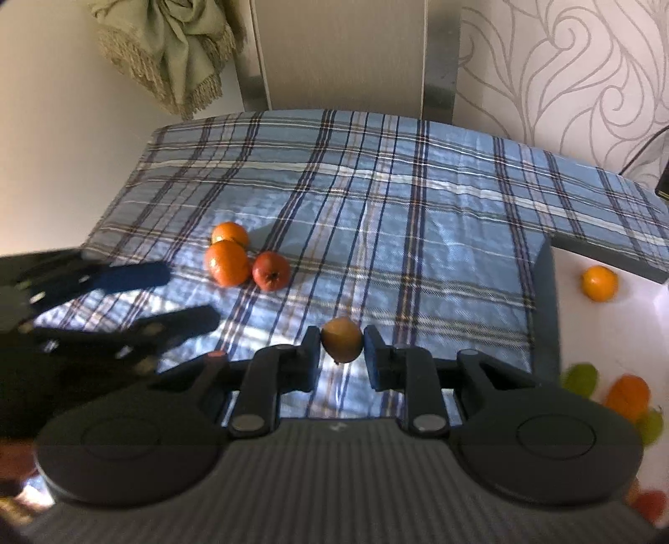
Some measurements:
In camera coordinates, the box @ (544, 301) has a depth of 19.6 centimeters.
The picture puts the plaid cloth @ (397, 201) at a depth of 31.1 centimeters.
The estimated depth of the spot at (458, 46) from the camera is 35.8 centimeters.
